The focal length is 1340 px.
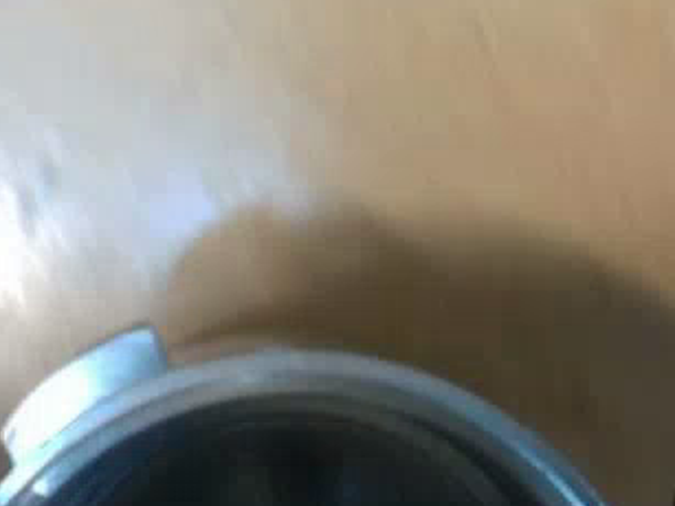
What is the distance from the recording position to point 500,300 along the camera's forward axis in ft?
0.455

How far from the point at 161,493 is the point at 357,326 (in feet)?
0.114

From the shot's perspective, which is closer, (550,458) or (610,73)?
(550,458)

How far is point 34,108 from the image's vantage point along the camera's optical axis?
0.452 feet

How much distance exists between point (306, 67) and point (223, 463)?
0.043 m

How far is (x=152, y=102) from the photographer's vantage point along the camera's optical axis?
0.449 feet

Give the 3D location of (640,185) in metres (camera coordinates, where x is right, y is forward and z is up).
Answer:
(0.030, 0.136, 0.007)

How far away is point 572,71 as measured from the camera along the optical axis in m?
0.135

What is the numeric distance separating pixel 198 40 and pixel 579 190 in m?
0.041

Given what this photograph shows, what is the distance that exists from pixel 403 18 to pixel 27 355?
5.3cm

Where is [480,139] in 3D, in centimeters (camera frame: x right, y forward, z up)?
(1.4, 13.6, 1.1)

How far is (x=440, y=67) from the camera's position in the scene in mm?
135

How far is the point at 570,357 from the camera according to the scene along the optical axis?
13.9cm

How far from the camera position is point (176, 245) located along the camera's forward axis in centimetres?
13.9

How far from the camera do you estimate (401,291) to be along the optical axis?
13.9 centimetres

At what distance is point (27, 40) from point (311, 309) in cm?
4.0

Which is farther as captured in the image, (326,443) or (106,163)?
(106,163)

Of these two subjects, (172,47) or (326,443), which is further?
(172,47)

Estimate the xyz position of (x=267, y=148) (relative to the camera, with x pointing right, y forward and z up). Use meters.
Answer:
(-0.007, 0.137, 0.011)

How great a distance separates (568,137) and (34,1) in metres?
0.055

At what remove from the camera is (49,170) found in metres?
0.139
